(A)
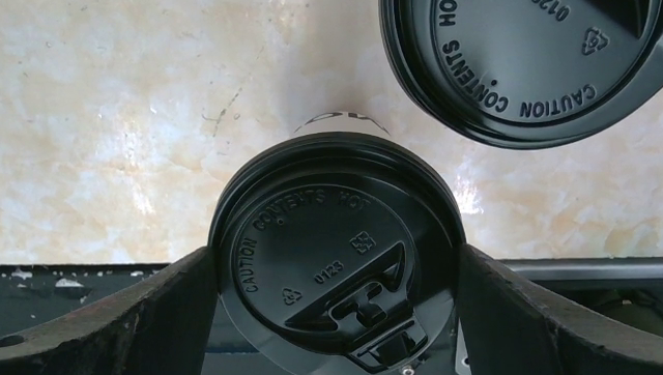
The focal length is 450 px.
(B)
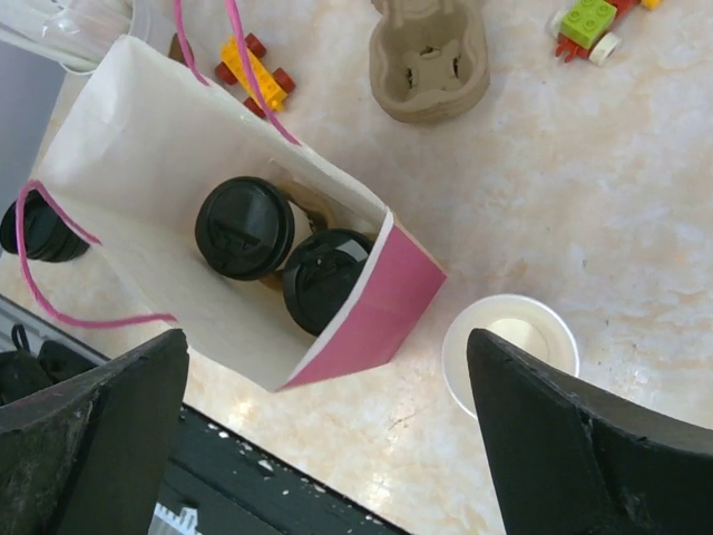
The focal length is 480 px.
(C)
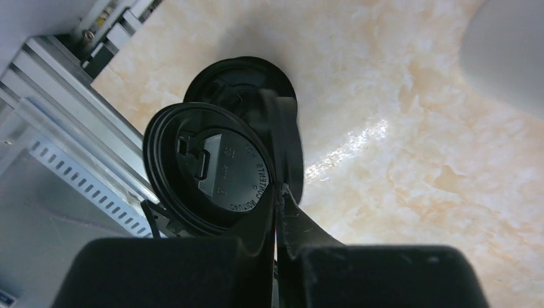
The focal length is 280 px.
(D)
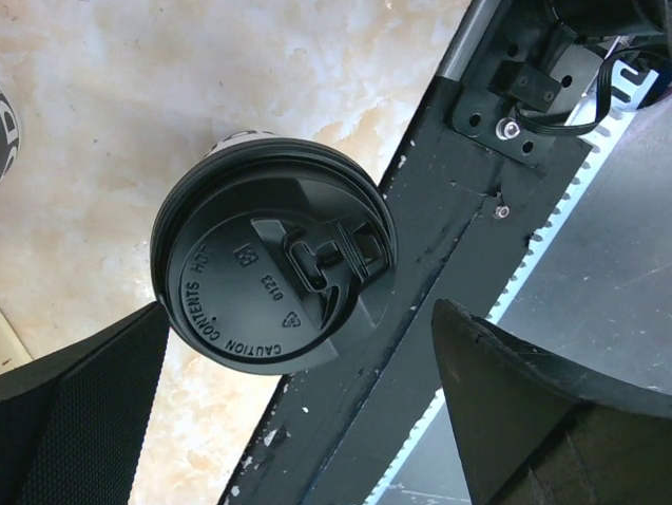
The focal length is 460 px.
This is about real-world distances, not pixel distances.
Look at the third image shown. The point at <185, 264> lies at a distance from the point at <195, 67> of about 27.1 centimetres.
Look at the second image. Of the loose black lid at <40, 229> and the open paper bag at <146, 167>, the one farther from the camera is the loose black lid.
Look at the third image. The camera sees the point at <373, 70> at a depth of 26.1 centimetres.
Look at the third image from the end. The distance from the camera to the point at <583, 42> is 43.7 centimetres.
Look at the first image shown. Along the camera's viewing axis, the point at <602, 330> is 7.8 centimetres out.
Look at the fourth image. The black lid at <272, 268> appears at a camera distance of 15.2 centimetres.
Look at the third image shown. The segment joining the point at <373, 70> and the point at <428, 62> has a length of 4.9 centimetres.
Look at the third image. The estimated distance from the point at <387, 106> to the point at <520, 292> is 34.7 centimetres.
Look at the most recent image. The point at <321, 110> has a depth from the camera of 25.2 centimetres.
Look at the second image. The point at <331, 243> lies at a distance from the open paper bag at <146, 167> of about 15.2 centimetres.
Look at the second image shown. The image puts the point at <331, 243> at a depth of 37.8 centimetres.
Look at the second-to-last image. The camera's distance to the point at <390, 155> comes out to 30.0 centimetres.
